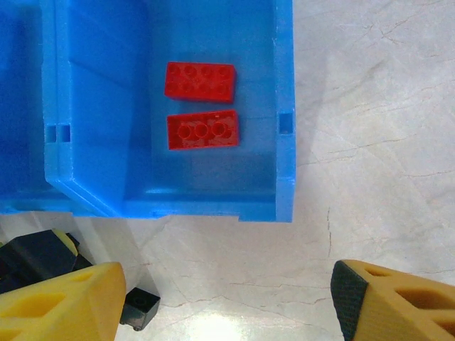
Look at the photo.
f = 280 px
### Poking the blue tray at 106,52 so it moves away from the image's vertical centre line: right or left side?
Right

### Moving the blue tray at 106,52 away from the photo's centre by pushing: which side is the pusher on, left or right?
Right

